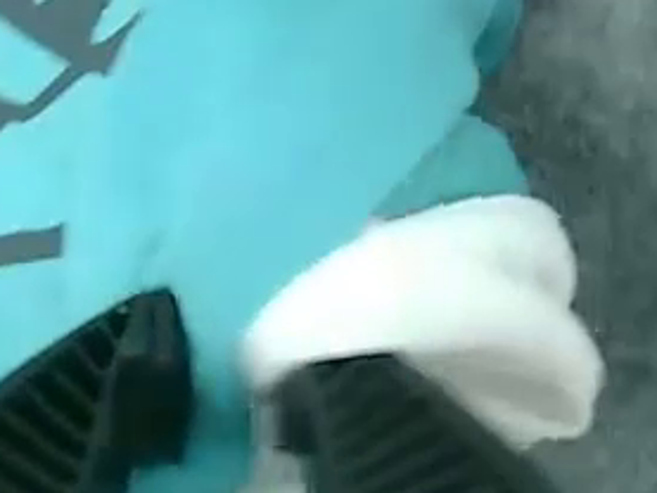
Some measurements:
Q: I'd like to know the distance between point <157, 408> and point <639, 178>.
Options: 30.5 cm | 64.9 cm | 14.4 cm | 137.8 cm
A: 14.4 cm
Q: Depth estimate for point <515, 124>, please.
Options: 10.6 cm | 23.0 cm
A: 23.0 cm
Q: point <556, 174> or point <157, 408> nearer to camera
Options: point <556, 174> | point <157, 408>
A: point <157, 408>
Q: point <643, 181> or point <406, 304> nearer to camera
Options: point <643, 181> | point <406, 304>
A: point <406, 304>
